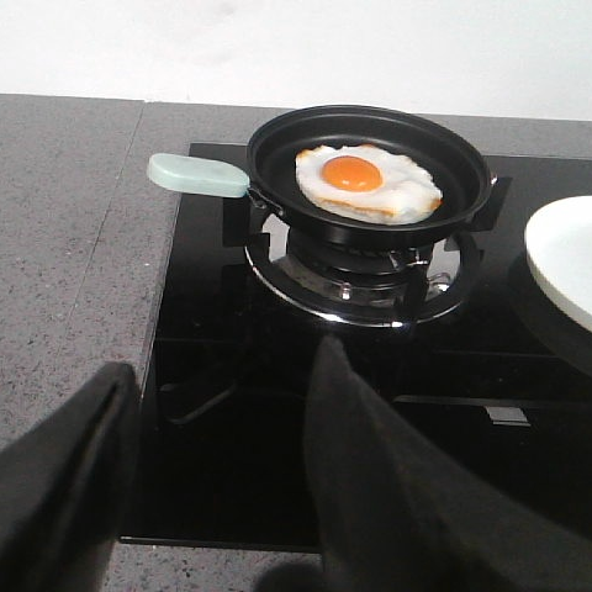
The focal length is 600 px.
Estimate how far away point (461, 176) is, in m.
0.424
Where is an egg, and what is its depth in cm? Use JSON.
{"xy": [369, 184], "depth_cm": 41.4}
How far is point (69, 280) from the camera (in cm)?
44.9
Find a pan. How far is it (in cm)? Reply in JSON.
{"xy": [434, 147], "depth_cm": 45.2}
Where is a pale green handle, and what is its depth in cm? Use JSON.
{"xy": [174, 172], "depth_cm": 33.5}
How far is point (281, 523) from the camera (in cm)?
30.3
